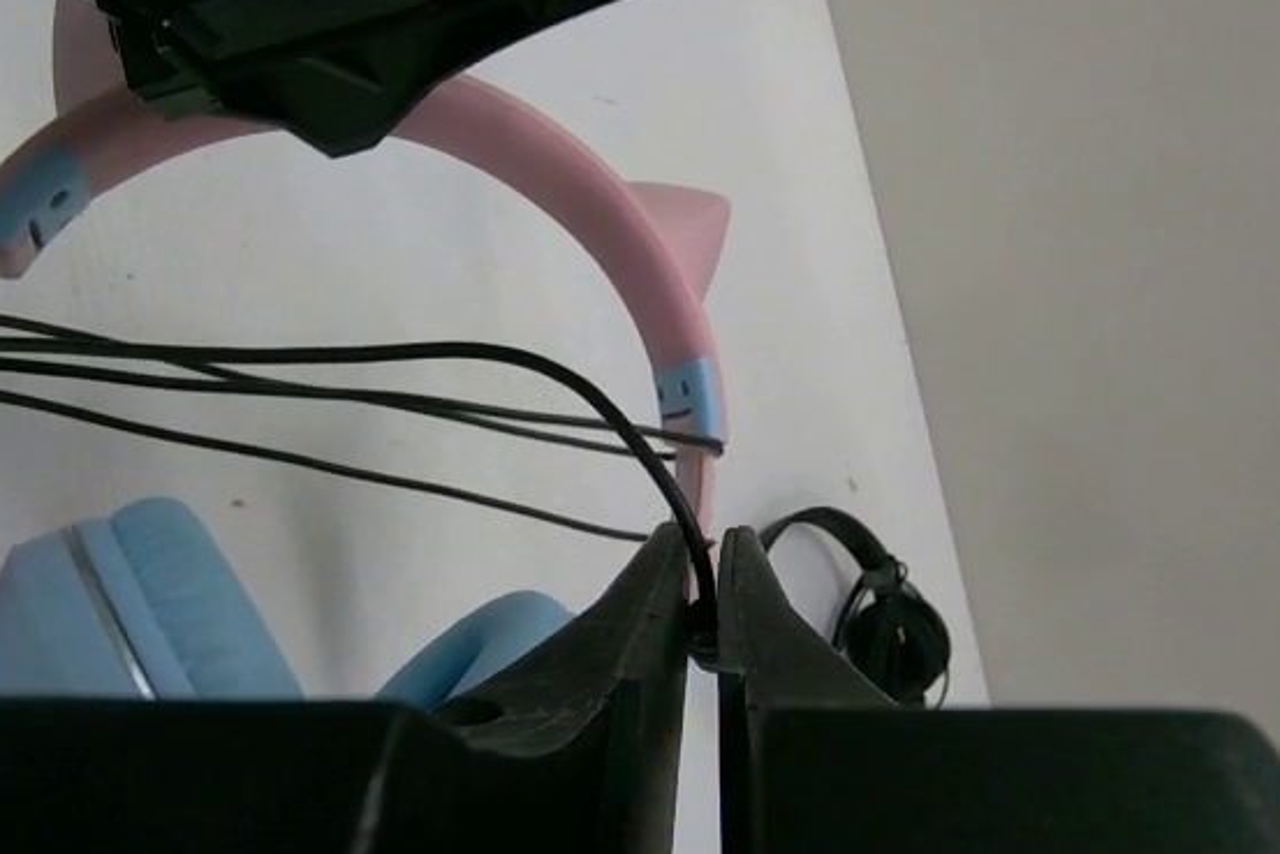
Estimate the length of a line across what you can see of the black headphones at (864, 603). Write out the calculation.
Real size ≈ 6.1 cm
Endpoints: (833, 625), (907, 573)
Size in pixels = √((907 - 833)² + (625 - 573)²) = 90 px
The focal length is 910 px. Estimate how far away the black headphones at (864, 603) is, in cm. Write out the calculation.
Distance = focal length · real size / size in pixels = 910 · 6.1 / 90 = 61.7 cm
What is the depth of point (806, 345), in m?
0.668
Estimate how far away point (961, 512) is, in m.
0.789
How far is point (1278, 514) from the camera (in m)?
0.638
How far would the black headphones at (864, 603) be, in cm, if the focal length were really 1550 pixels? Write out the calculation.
Distance = focal length · real size / size in pixels = 1550 · 6.1 / 90 = 105.1 cm
